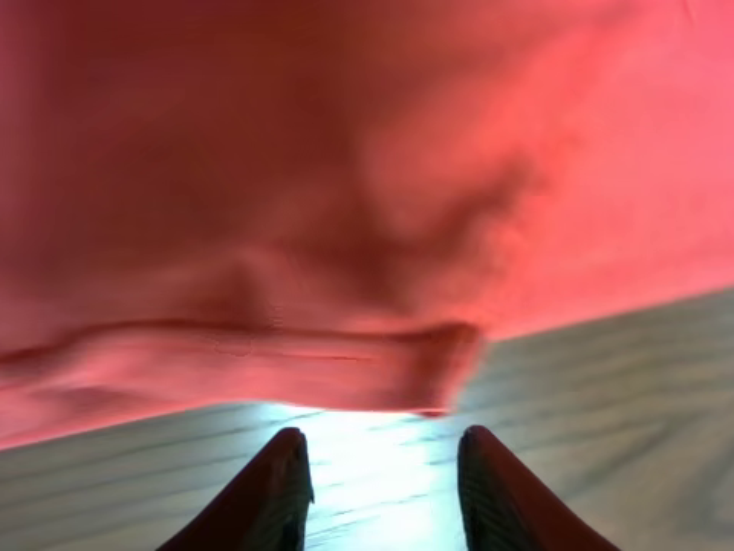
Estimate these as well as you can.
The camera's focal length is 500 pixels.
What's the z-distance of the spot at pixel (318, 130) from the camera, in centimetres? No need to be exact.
11 cm.
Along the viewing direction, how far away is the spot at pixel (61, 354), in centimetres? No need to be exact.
12 cm.
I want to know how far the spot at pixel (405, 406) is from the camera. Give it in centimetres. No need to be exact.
14 cm.
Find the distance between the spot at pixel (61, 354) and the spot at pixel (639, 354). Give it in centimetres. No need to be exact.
16 cm.
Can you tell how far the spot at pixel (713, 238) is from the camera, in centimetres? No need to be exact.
14 cm.
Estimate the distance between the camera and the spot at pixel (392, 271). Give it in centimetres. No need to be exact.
13 cm.
